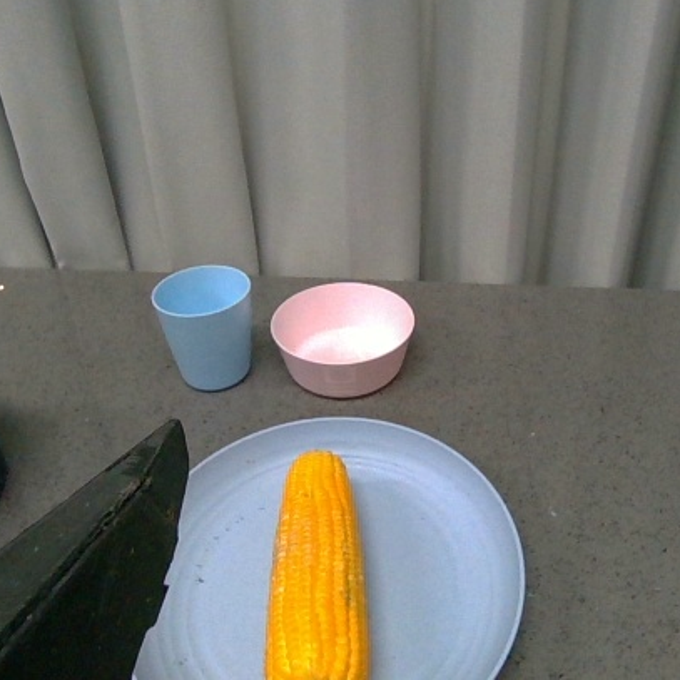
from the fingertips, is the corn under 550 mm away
Yes
